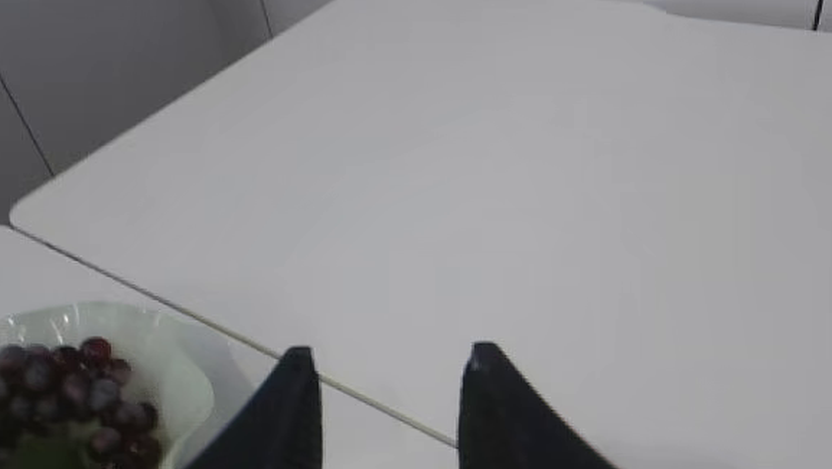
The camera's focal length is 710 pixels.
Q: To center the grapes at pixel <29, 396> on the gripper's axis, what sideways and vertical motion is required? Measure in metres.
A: The in-plane displacement from the gripper axis to the grapes at pixel <29, 396> amounts to 0.208 metres to the left and 0.200 metres down.
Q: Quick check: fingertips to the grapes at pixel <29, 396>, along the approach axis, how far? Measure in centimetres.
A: 24.9 centimetres ahead.
